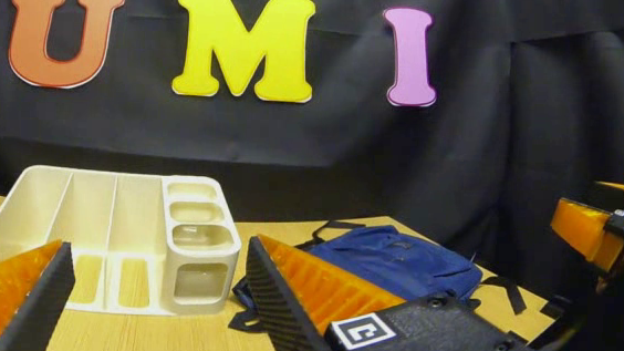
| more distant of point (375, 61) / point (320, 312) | point (375, 61) |
